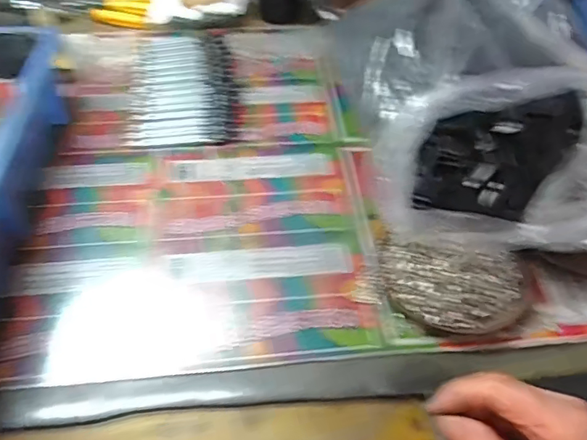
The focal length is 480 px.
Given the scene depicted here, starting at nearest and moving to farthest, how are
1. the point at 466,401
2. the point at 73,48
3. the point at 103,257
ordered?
the point at 466,401, the point at 103,257, the point at 73,48

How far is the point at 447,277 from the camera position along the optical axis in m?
0.36

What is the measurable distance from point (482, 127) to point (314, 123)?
17.6cm

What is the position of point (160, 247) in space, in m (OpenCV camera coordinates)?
(-0.112, 0.023, 0.407)

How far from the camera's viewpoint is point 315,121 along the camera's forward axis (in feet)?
1.70

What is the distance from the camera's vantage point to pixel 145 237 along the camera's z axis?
1.357 ft

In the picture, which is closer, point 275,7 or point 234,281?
point 234,281

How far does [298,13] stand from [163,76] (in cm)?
22.0

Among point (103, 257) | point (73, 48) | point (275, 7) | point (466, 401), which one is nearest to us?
point (466, 401)

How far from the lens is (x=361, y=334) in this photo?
0.36m

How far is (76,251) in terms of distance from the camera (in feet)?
1.31

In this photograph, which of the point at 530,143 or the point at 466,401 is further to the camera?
the point at 530,143

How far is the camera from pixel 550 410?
25.6cm

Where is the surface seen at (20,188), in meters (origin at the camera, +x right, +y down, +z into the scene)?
(-0.219, -0.025, 0.386)

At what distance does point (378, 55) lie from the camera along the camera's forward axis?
0.42m

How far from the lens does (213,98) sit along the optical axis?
528 mm

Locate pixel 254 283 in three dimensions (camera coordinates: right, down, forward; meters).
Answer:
(-0.031, 0.050, 0.383)

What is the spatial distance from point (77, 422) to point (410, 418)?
0.22 meters

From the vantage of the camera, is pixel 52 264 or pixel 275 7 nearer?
pixel 52 264

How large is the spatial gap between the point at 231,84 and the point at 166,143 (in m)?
0.12

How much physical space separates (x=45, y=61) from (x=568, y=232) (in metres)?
0.49

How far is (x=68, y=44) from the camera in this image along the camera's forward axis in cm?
59.3

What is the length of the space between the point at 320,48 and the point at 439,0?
7.79 inches
